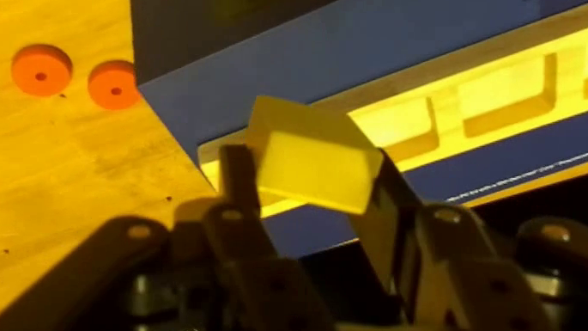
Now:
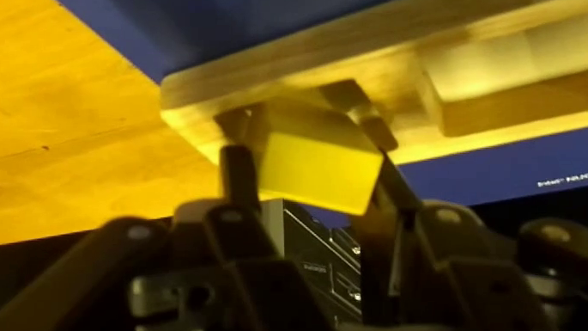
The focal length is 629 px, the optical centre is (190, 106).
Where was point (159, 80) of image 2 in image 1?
[193, 149]
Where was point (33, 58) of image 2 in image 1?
[18, 167]
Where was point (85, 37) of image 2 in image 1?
[66, 148]
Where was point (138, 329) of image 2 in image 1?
on the gripper
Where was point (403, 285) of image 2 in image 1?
on the gripper
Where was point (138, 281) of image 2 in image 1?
on the gripper
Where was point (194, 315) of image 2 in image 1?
on the gripper
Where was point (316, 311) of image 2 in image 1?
on the gripper
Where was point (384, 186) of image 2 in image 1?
on the gripper
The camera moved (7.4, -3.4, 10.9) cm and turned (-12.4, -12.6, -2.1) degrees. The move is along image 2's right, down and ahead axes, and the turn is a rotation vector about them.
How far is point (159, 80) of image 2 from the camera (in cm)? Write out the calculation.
Match in image 1: (193, 149)
Lens distortion: small
Corrected for the turn = (193, 149) rotated by (12.4, 12.6, 2.1) degrees = (336, 14)
Parallax in x = 336 − 159 = 177 px
Pixels from centre = 336 − 190 = 146 px
Depth = (focal length × move right − pixels from centre × move ahead) / parallax = (629 × 7.4 − 146 × 10.9) / 177 = (4654.6 − 1591.4) / 177 = 3063.2 / 177 = 17.3 cm
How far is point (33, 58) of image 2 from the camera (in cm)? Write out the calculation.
Match in image 1: (18, 167)
Lens distortion: small
Corrected for the turn = (18, 167) rotated by (12.4, 12.6, 2.1) degrees = (161, 26)
Parallax in x = 161 − 33 = 128 px
Pixels from centre = 161 − 190 = -29 px
Depth = (focal length × move right − pixels from centre × move ahead) / parallax = (629 × 7.4 − (-29) × 10.9) / 128 = (4654.6 − (-316.1)) / 128 = 4970.7 / 128 = 38.8 cm
